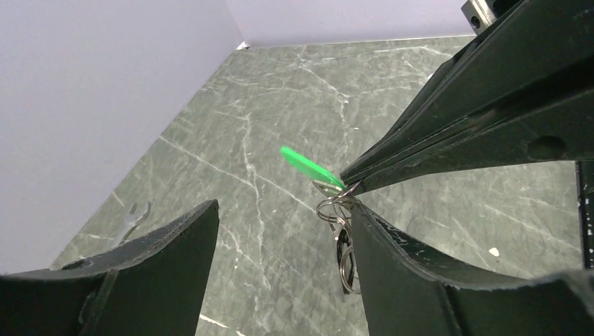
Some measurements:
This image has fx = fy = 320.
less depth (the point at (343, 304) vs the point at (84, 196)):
The point at (343, 304)
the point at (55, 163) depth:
525 millimeters
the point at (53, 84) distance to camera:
511 millimeters
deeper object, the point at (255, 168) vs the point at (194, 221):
The point at (255, 168)
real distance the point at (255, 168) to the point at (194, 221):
415 millimeters
